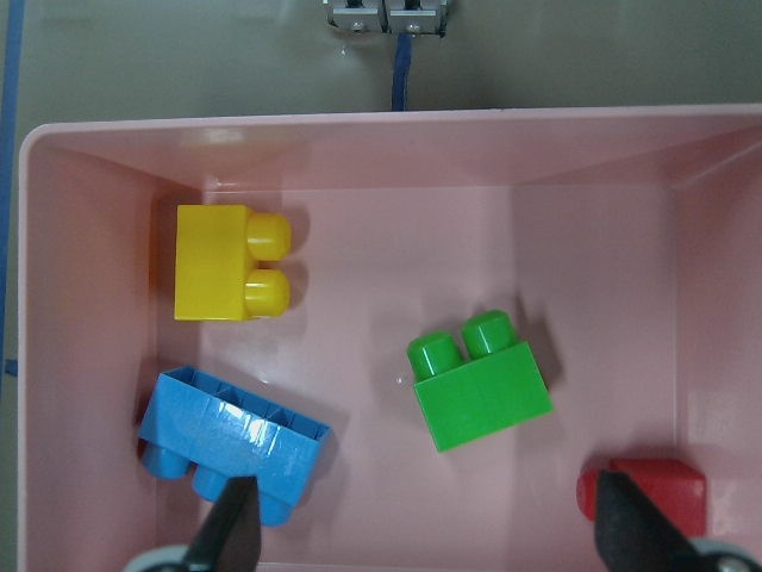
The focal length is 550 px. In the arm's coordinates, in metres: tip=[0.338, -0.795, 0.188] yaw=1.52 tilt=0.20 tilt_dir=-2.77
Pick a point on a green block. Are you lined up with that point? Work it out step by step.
Green block: pixel (469, 399)
Going straight down, the gripper lands at: (429, 422)
Offset right in the picture: about 0.020 m
Offset up in the picture: about 0.012 m
Picture right, in the arm's axes = (cos(yaw), sin(yaw)) = (cos(1.52), sin(1.52)) = (0.051, 0.999)
Picture up, in the arm's axes = (-sin(yaw), cos(yaw)) = (-0.999, 0.051)
Move = offset right * picture right + offset up * picture up = 0.020 * (0.051, 0.999) + 0.012 * (-0.999, 0.051) = (-0.011, 0.021) m
Goal = tip + move = (0.338, -0.795) + (-0.011, 0.021) = (0.327, -0.774) m
Distance to move = sqrt((-0.011)^2 + 0.021^2) = 0.024 m
Lined up (within 0.02 m)? 0.024 >= 0.02, so no
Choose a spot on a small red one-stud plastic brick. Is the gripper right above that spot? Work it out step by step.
Small red one-stud plastic brick: pixel (673, 485)
Going straight down, the gripper lands at: (429, 422)
Offset right in the picture: about 0.122 m
Offset up in the picture: about -0.033 m
Picture right, in the arm's axes = (cos(yaw), sin(yaw)) = (cos(1.52), sin(1.52)) = (0.051, 0.999)
Picture up, in the arm's axes = (-sin(yaw), cos(yaw)) = (-0.999, 0.051)
Move = offset right * picture right + offset up * picture up = 0.122 * (0.051, 0.999) + (-0.033) * (-0.999, 0.051) = (0.039, 0.120) m
Goal = tip + move = (0.338, -0.795) + (0.039, 0.120) = (0.377, -0.675) m
Distance to move = sqrt(0.039^2 + 0.120^2) = 0.126 m
Lined up (within 0.02 m)? 0.126 >= 0.02, so no
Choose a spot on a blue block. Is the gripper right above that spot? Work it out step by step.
Blue block: pixel (203, 422)
Going straight down, the gripper lands at: (429, 422)
Offset right in the picture: about -0.120 m
Offset up in the picture: about 0.001 m
Picture right, in the arm's axes = (cos(yaw), sin(yaw)) = (cos(1.52), sin(1.52)) = (0.051, 0.999)
Picture up, in the arm's axes = (-sin(yaw), cos(yaw)) = (-0.999, 0.051)
Move = offset right * picture right + offset up * picture up = -0.120 * (0.051, 0.999) + 0.001 * (-0.999, 0.051) = (-0.007, -0.120) m
Goal = tip + move = (0.338, -0.795) + (-0.007, -0.120) = (0.331, -0.915) m
Distance to move = sqrt((-0.007)^2 + (-0.120)^2) = 0.120 m
Lined up (within 0.02 m)? 0.120 >= 0.02, so no
